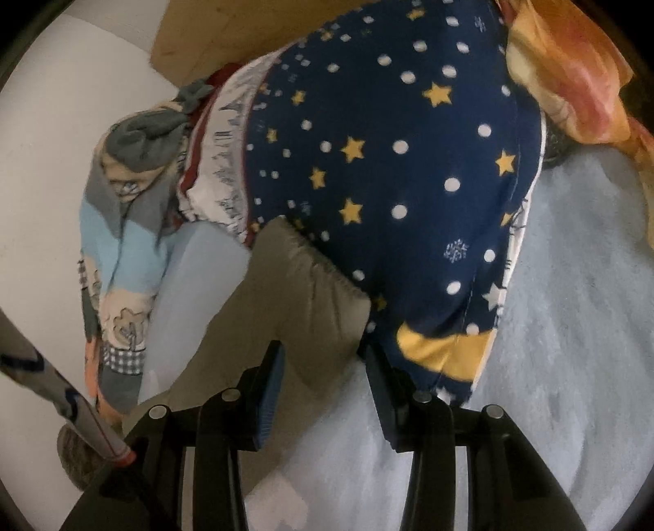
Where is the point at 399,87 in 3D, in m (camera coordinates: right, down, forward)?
(0.040, -0.099, 0.095)

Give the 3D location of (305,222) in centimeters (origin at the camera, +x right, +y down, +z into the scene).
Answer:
(-1.2, -4.3, 18.1)

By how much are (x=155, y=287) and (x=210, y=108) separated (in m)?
0.370

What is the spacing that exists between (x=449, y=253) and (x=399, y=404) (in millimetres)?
75

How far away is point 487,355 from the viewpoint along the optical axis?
10.8cm

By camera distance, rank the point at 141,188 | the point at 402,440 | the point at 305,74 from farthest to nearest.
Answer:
the point at 141,188, the point at 305,74, the point at 402,440

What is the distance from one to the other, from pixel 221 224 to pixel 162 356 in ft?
0.848

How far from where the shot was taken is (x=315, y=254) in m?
0.174

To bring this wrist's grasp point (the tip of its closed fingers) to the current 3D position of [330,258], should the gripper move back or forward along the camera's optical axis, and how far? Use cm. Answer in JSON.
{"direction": "forward", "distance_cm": 3.8}

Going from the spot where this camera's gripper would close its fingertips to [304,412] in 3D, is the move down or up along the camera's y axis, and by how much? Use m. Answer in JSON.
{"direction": "down", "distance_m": 0.060}

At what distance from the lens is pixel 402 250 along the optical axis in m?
0.124

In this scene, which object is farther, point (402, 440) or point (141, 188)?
point (141, 188)

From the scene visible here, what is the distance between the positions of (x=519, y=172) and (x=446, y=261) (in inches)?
2.40

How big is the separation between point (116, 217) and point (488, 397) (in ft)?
1.803

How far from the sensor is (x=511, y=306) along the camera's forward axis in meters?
0.106

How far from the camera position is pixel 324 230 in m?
0.165

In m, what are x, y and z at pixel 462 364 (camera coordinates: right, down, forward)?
(0.075, 0.044, 0.115)

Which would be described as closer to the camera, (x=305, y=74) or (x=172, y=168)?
(x=305, y=74)

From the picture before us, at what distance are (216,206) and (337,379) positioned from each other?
27.5 centimetres

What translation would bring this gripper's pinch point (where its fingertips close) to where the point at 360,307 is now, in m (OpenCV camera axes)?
(0.021, -0.022, 0.016)

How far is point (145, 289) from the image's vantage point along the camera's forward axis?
0.419m

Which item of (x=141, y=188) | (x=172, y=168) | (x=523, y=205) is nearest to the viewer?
(x=523, y=205)

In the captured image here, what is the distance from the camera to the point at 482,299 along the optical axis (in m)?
0.110

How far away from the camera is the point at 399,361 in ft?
0.450

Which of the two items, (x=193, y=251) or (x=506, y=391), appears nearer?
(x=506, y=391)

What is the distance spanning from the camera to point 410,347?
0.133 meters

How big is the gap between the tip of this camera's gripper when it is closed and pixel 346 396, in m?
0.054
